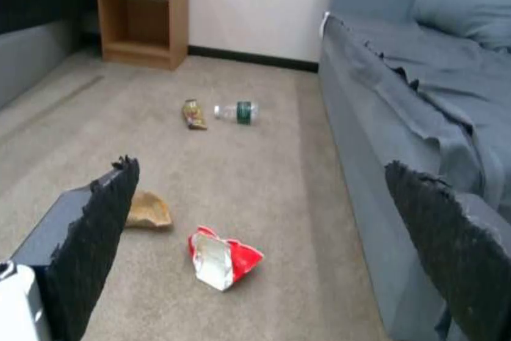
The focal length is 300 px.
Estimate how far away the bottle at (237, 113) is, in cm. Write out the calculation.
Actual size ≈ 17.2 cm
Opposite edges: (214, 113), (258, 113)
Size in the image = 258 - 214 = 44 px
Depth = focal length × actual size / size in the image = 300 × 17.2 / 44 = 117.3 cm
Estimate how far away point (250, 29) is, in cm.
176.6
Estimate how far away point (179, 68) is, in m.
1.643
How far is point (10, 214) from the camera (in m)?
0.681
